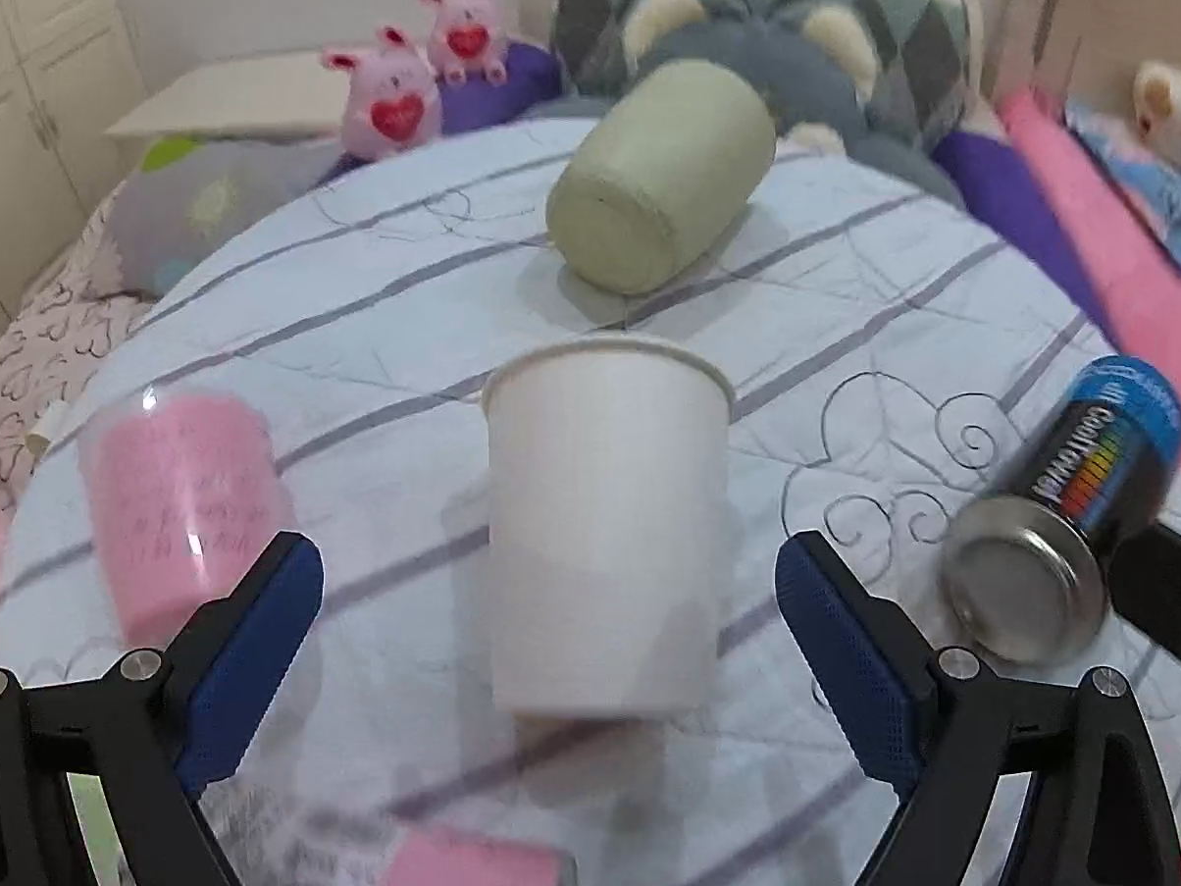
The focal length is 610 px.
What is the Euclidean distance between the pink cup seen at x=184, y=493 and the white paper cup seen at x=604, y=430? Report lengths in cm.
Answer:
11.4cm
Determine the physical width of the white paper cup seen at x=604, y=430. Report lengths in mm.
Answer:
58mm
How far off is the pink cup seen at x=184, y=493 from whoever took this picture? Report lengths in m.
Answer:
0.142m
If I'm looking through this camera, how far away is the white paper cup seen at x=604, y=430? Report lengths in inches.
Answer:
5.4in
